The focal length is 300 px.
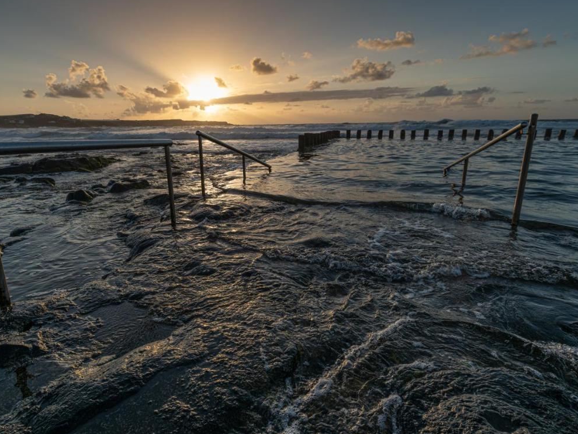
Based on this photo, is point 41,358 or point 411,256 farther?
point 411,256

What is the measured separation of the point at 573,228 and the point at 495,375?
4.83 metres

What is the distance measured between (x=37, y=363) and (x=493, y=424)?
8.94 ft

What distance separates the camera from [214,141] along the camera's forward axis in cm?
685

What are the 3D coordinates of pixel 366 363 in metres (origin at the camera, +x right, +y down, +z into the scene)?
(0.50, 0.97, 2.06)

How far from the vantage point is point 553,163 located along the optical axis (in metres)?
13.9

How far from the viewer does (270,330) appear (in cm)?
227

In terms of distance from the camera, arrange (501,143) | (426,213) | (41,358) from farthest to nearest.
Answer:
(501,143), (426,213), (41,358)

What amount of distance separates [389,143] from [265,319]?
2577 centimetres

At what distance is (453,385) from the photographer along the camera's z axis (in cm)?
193

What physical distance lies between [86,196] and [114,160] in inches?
407

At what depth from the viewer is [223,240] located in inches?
170

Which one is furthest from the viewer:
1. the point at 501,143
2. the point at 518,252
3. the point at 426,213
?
the point at 501,143

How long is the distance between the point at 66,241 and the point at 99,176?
7.78m

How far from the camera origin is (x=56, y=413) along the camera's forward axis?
1463 millimetres

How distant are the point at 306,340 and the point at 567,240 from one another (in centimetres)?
493

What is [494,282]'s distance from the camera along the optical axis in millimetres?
3489

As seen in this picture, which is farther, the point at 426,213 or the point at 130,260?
the point at 426,213

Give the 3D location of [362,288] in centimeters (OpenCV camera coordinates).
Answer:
(72, 73, 318)

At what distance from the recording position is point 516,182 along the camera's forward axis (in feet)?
31.2

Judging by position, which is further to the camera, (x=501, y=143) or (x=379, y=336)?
(x=501, y=143)

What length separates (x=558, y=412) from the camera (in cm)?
183

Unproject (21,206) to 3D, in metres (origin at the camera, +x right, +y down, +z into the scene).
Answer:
(-6.03, -0.24, 6.19)
